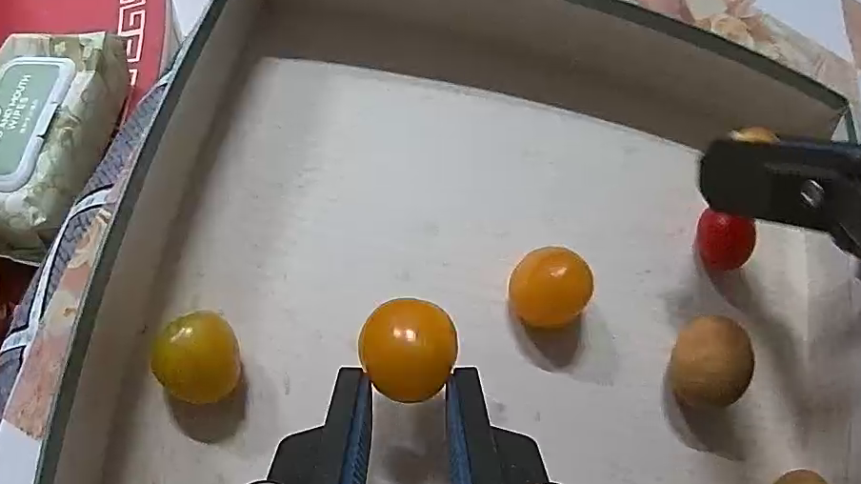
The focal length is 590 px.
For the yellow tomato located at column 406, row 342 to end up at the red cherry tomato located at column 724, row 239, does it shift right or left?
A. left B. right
B. right

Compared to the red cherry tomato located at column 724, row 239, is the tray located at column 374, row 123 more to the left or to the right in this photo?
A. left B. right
A. left

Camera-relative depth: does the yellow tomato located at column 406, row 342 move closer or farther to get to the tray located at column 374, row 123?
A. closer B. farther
B. farther

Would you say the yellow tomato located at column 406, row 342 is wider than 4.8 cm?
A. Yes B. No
B. No

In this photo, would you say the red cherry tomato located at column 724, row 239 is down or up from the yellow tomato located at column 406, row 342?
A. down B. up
B. up

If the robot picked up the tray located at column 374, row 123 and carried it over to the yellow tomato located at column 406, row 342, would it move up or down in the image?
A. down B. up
A. down

